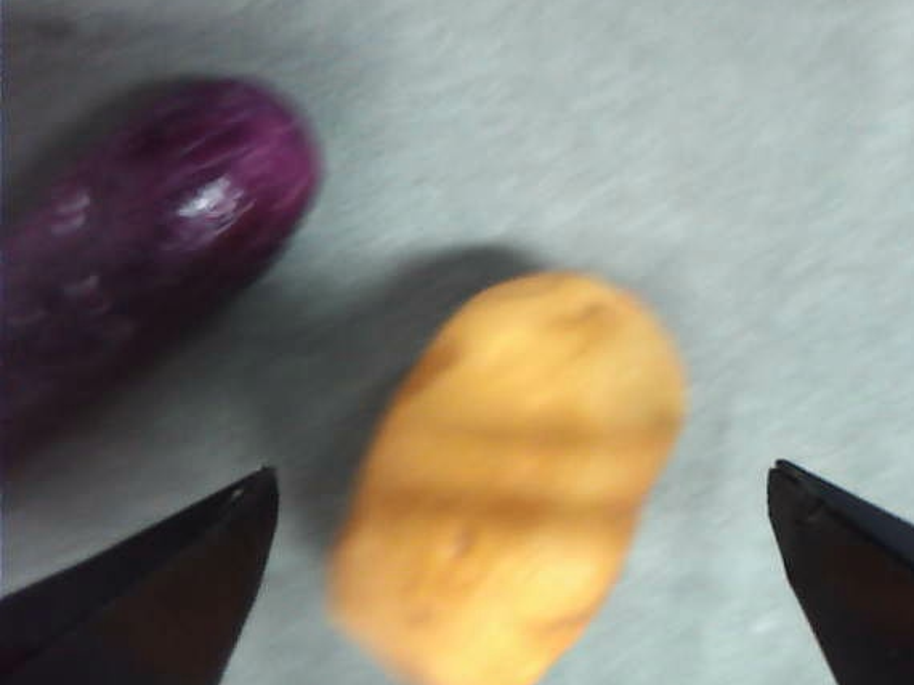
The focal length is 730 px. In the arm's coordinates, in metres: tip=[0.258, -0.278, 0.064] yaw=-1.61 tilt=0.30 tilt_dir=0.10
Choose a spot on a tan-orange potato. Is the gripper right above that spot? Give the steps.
Tan-orange potato: at (510, 478)
Spot straight below the gripper: (524, 488)
Gap right in the picture ~ -0.003 m
Gap up in the picture ~ 0.002 m
Picture right, in the arm's axes = (cos(yaw), sin(yaw)) = (cos(-1.61), sin(-1.61)) = (-0.039, -0.999)
Picture up, in the arm's axes = (-sin(yaw), cos(yaw)) = (0.999, -0.039)
Move = gap right * picture right + gap up * picture up = -0.003 * (-0.039, -0.999) + 0.002 * (0.999, -0.039) = (0.002, 0.003) m
Target = tip + move = (0.258, -0.278) + (0.002, 0.003) = (0.260, -0.275) m
Distance to move = sqrt(0.002**2 + 0.003**2) = 0.004 m
Lined up (within 0.02 m)? 0.004 < 0.02, so yes
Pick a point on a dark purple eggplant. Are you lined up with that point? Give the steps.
Dark purple eggplant: at (137, 244)
Spot straight below the gripper: (524, 488)
Gap right in the picture ~ -0.078 m
Gap up in the picture ~ 0.046 m
Picture right, in the arm's axes = (cos(yaw), sin(yaw)) = (cos(-1.61), sin(-1.61)) = (-0.039, -0.999)
Picture up, in the arm's axes = (-sin(yaw), cos(yaw)) = (0.999, -0.039)
Move = gap right * picture right + gap up * picture up = -0.078 * (-0.039, -0.999) + 0.046 * (0.999, -0.039) = (0.049, 0.076) m
Target = tip + move = (0.258, -0.278) + (0.049, 0.076) = (0.307, -0.202) m
Distance to move = sqrt(0.049**2 + 0.076**2) = 0.090 m
Lined up (within 0.02 m)? 0.090 >= 0.02, so no
